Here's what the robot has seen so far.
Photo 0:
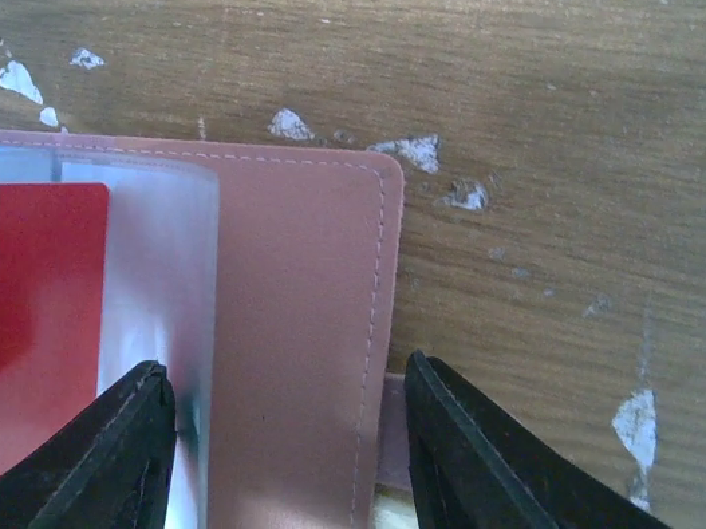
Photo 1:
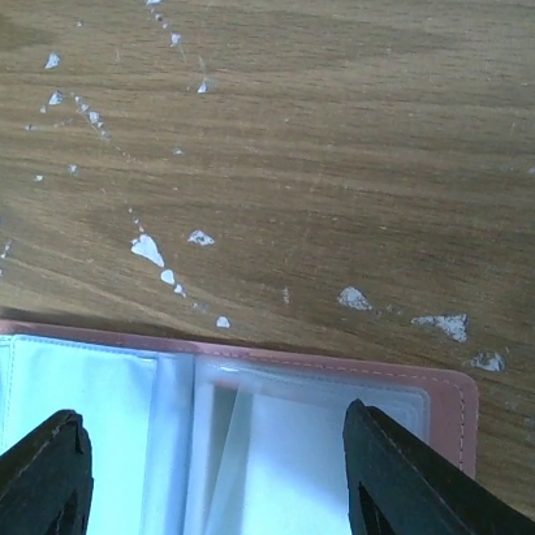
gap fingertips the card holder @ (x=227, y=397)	4 centimetres
